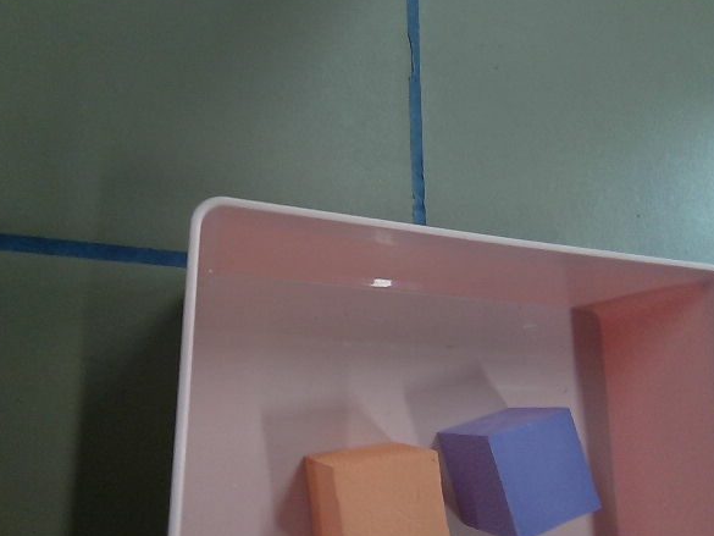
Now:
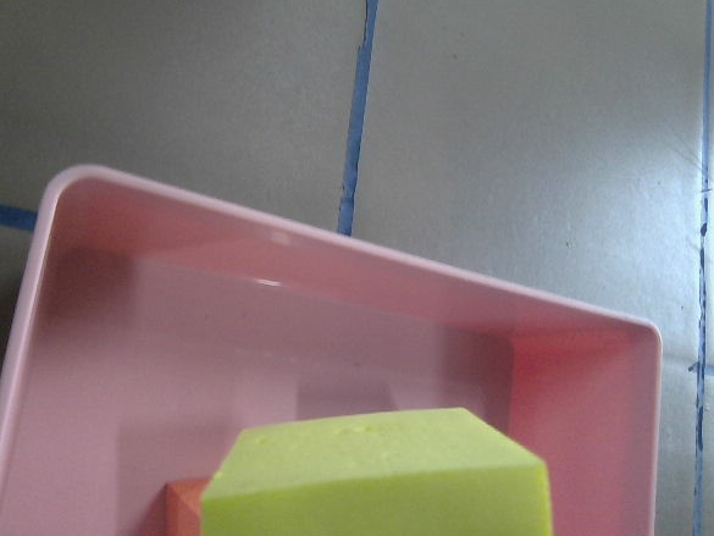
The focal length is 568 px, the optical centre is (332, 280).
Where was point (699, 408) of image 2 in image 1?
out of view
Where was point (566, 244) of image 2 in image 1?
[638, 216]
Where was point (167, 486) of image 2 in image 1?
[305, 458]
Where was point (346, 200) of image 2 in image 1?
[417, 207]
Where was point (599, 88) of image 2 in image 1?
[646, 67]
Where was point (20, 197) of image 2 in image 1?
[168, 241]
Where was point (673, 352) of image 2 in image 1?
out of view
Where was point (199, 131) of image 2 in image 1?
[289, 171]
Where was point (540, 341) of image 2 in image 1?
[622, 305]
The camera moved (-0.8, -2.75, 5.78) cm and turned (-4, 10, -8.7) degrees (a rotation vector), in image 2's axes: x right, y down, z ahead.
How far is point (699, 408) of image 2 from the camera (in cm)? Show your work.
In image 1: out of view, so can't triangulate
Depth ~ 53.4 cm
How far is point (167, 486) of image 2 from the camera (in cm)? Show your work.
In image 1: (305, 458)
Lens distortion: small
Without the rotation = (305, 458) rotated by (4, -10, 8.7) degrees = (181, 406)
Parallax in y = 406 - 486 = -80 px
Pixels from centre = 406 - 280 = 126 px
Depth = (focal length * move down - pixels from centre * move ahead) / parallax = (568 * (-2.75) - 126 * 5.78) / (-80) = (-1562 - 728.28) / (-80) = -2290.28 / (-80) = 28.6 cm
